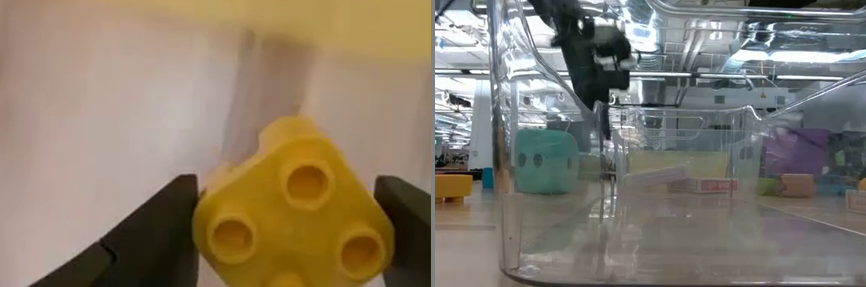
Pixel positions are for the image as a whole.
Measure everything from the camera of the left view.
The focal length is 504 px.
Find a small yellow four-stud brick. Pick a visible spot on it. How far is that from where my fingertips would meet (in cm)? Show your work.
Where the fingertips would meet: pixel (293, 203), depth ≈ 11.0 cm
Small yellow four-stud brick: pixel (289, 238), depth ≈ 8.8 cm
Forward = object depth - fingertip depth = 8.8 - 11.0 = -2.2 cm
Right of the fingertips ≈ -0.3 cm
Down from the fingertips ≈ 0.3 cm
Distance = √(forward² + right² + down²) = √((-2.2)² + (-0.3)² + 0.3²) = 2.2 cm
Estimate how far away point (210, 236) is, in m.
0.087
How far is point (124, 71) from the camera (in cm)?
19.9
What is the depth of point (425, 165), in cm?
19.3
